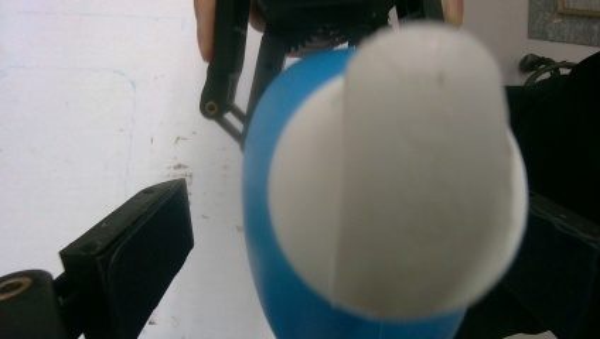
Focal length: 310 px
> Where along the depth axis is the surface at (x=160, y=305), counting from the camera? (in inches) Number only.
13.6
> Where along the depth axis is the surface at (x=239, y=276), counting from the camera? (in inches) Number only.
13.9
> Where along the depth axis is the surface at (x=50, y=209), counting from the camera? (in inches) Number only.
14.0
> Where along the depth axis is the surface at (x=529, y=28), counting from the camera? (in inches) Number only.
46.8
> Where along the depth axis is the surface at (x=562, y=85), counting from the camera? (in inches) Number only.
16.3
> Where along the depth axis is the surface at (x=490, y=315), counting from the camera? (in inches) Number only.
16.8
